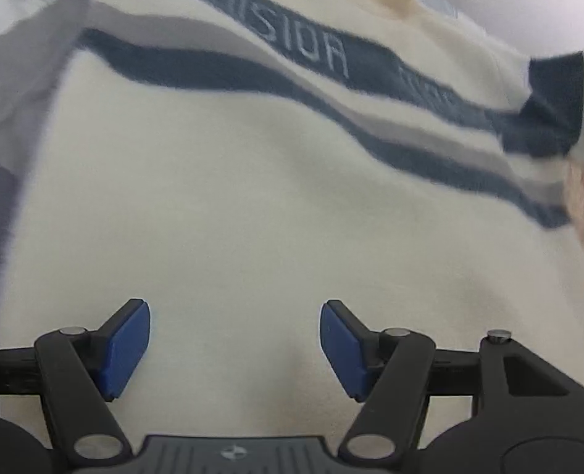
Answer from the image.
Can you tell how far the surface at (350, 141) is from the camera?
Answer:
11.8 inches
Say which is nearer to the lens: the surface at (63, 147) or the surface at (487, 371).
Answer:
the surface at (487, 371)
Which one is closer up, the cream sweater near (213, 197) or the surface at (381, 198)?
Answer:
the cream sweater near (213, 197)
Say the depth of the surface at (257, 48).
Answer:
11.6 inches
